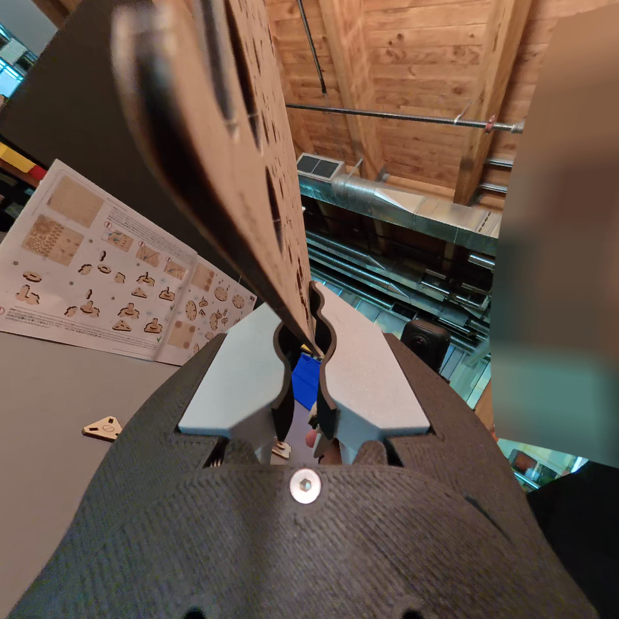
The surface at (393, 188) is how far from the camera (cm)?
298.8

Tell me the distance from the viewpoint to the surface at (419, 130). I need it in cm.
286.5

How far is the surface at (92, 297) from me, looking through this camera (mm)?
289

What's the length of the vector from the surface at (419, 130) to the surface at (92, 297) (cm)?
354.8

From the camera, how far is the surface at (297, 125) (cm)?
372.9

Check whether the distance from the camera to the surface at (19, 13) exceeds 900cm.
nope

